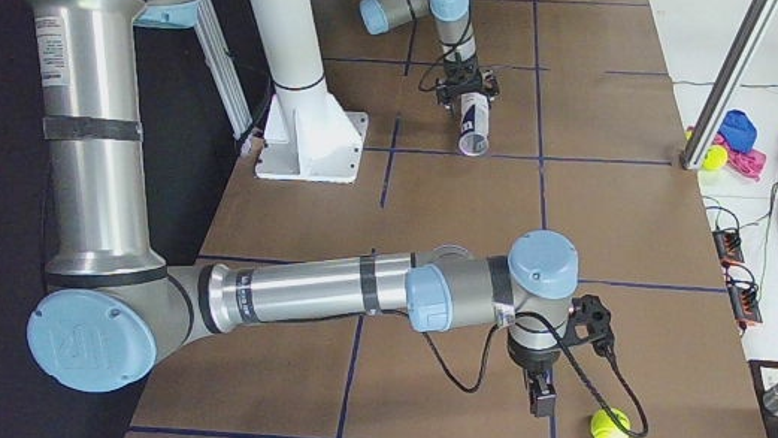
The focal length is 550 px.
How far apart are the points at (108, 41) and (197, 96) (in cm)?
91.8
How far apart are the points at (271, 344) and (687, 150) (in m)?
1.135
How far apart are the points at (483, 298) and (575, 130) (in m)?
1.078
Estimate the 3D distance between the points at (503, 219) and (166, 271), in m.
0.865
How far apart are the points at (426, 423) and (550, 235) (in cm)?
56.1
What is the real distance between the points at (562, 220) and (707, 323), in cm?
39.9
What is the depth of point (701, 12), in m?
2.072
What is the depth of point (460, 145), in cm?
147.5
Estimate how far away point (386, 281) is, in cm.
72.4
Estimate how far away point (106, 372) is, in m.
0.576
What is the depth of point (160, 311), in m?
0.610
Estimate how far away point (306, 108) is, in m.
1.319
